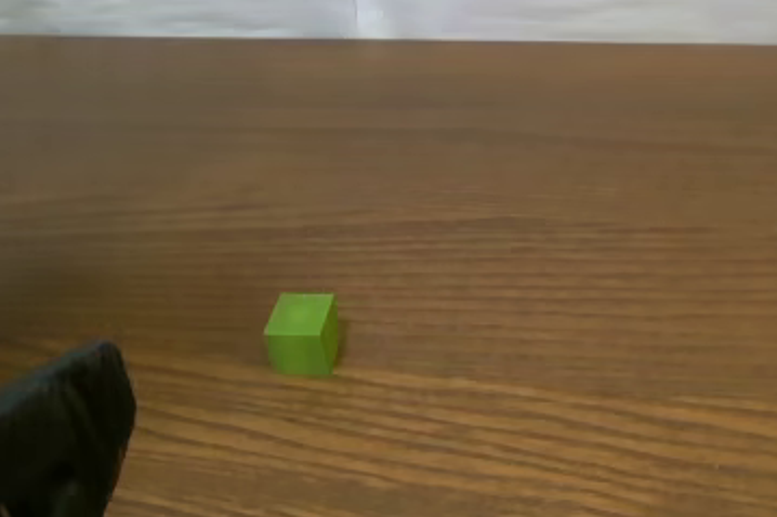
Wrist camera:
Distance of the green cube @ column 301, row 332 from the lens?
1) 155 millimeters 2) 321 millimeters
2) 321 millimeters
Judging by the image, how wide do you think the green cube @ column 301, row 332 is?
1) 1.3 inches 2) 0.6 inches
1) 1.3 inches
